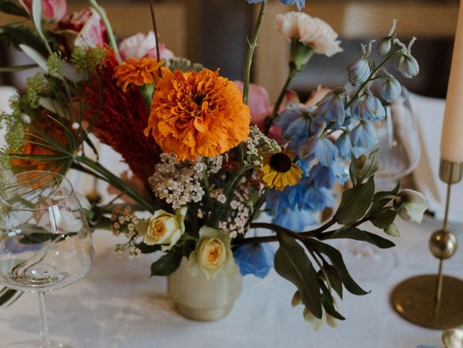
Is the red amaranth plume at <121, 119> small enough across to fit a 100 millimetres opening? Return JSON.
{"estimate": true}
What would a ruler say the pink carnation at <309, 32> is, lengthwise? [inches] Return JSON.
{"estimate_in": 2.6}
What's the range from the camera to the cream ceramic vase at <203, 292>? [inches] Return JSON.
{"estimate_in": 40.7}
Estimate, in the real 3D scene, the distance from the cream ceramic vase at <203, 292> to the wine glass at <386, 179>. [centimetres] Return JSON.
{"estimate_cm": 25.2}
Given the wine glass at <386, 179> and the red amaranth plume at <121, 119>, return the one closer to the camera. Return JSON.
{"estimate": "red amaranth plume"}
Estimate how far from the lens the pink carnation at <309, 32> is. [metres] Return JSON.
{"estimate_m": 1.017}
